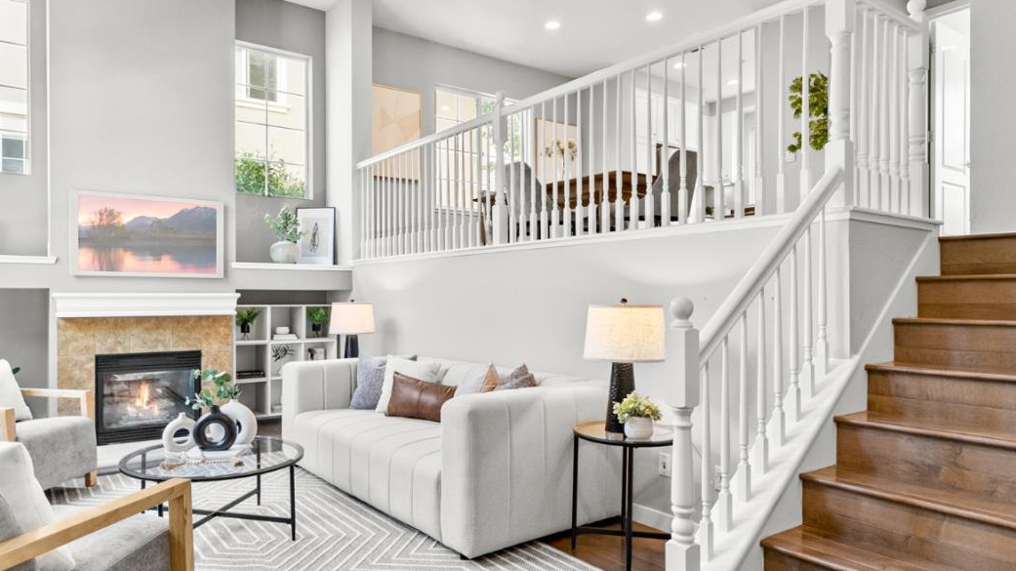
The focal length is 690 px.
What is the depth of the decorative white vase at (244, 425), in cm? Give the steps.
Opposite edges: (233, 399), (247, 445)
Physical span ≈ 24.0 cm
Apparent span = √((247 - 233)² + (445 - 399)²) = 48 px
Depth = focal length × physical span / apparent span = 690 × 24.0 / 48 = 345.0 cm
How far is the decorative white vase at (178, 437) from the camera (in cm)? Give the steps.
Opposite edges: (178, 413), (178, 456)
Physical span ≈ 21.5 cm
Apparent span = 456 - 413 = 43 px
Depth = focal length × physical span / apparent span = 690 × 21.5 / 43 = 345.0 cm
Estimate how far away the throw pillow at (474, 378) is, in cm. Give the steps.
Opposite edges: (456, 385), (499, 378)
Physical span ≈ 23.9 cm
Apparent span = √((499 - 456)² + (385 - 378)²) = 44 px
Depth = focal length × physical span / apparent span = 690 × 23.9 / 44 = 374.8 cm
